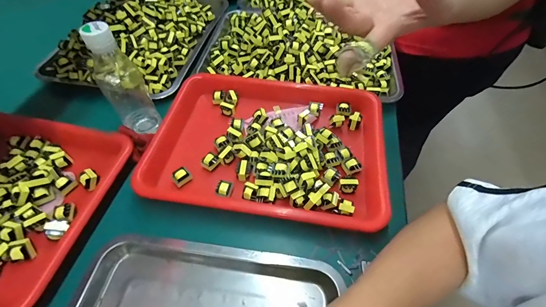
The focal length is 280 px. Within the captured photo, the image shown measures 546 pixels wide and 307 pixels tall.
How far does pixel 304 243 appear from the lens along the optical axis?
0.36 metres

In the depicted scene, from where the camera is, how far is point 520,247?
223 millimetres

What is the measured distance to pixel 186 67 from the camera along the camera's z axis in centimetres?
55.1

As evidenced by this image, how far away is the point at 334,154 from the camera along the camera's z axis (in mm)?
413

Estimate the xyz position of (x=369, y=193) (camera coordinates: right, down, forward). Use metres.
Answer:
(0.131, 0.054, 0.377)

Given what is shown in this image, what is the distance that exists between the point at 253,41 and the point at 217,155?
0.785 ft

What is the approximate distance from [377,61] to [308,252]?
409 mm

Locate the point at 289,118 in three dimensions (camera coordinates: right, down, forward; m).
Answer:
(0.029, -0.061, 0.484)

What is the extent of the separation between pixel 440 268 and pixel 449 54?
0.50m

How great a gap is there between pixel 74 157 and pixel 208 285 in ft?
0.95

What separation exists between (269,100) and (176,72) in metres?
0.19

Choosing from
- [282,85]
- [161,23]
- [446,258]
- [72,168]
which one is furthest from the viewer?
[161,23]

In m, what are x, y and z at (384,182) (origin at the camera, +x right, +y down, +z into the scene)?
(0.148, 0.039, 0.372)

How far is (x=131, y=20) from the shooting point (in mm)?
550

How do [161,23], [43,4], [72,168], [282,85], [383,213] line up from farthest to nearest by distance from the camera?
[43,4] → [161,23] → [282,85] → [72,168] → [383,213]

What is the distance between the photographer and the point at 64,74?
0.51 metres

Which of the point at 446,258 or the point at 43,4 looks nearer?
the point at 446,258

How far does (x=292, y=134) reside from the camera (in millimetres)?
436

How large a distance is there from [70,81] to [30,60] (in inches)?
24.46

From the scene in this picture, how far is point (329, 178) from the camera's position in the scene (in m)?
0.39

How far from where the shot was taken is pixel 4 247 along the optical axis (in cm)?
32.4

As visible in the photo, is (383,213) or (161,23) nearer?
(383,213)

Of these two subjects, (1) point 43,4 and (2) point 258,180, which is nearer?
(2) point 258,180
